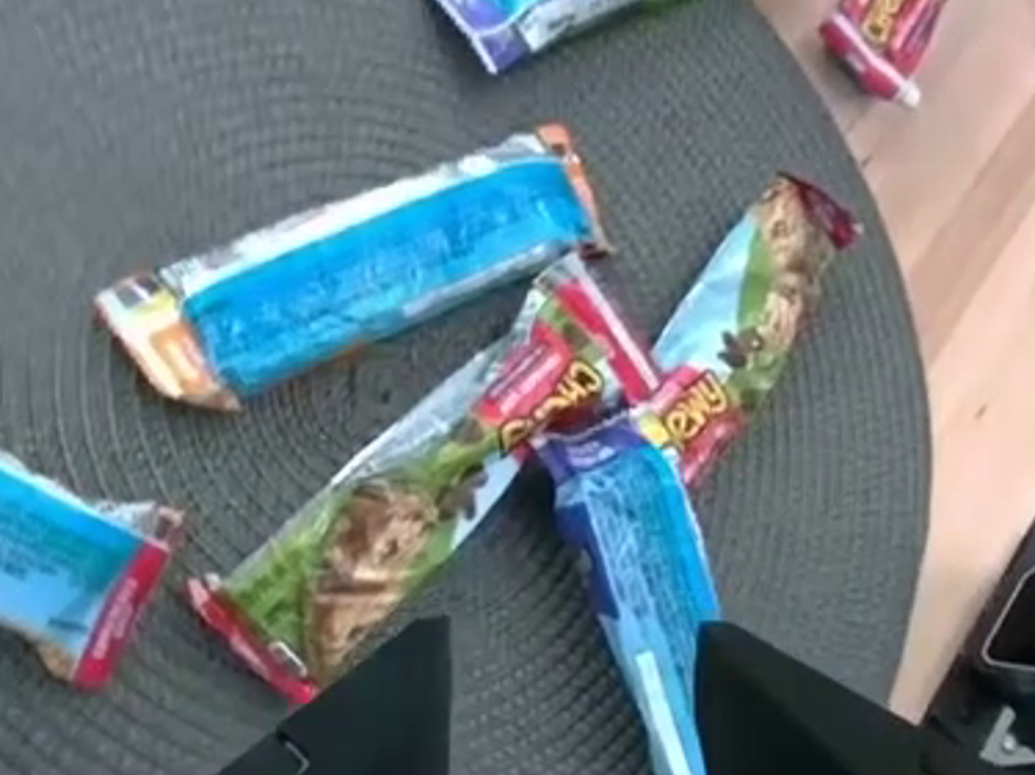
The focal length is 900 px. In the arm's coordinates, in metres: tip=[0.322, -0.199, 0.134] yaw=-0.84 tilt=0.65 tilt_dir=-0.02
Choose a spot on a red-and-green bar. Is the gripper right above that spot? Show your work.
Red-and-green bar: at (434, 478)
Spot straight below the gripper: (325, 631)
Offset right in the image ≈ 0.024 m
Offset up in the image ≈ 0.036 m
Image right, in the arm's axes = (cos(yaw), sin(yaw)) = (cos(-0.84), sin(-0.84)) = (0.667, -0.745)
Image up, in the arm's axes = (-sin(yaw), cos(yaw)) = (0.745, 0.667)
Move = offset right × image right + offset up × image up = 0.024 × (0.667, -0.745) + 0.036 × (0.745, 0.667) = (0.043, 0.006) m
Target = tip + move = (0.322, -0.199) + (0.043, 0.006) = (0.365, -0.193) m
Distance to move = √(0.043² + 0.006²) = 0.043 m
Lined up (within 0.02 m)? 0.043 ≥ 0.02, so no
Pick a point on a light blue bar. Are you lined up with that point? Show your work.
Light blue bar: at (638, 588)
Spot straight below the gripper: (325, 631)
Offset right in the image ≈ 0.075 m
Offset up in the image ≈ 0.009 m
Image right, in the arm's axes = (cos(yaw), sin(yaw)) = (cos(-0.84), sin(-0.84)) = (0.667, -0.745)
Image up, in the arm's axes = (-sin(yaw), cos(yaw)) = (0.745, 0.667)
Move = offset right × image right + offset up × image up = 0.075 × (0.667, -0.745) + 0.009 × (0.745, 0.667) = (0.057, -0.050) m
Target = tip + move = (0.322, -0.199) + (0.057, -0.050) = (0.379, -0.249) m
Distance to move = √(0.057² + (-0.050)²) = 0.076 m
Lined up (within 0.02 m)? 0.076 ≥ 0.02, so no
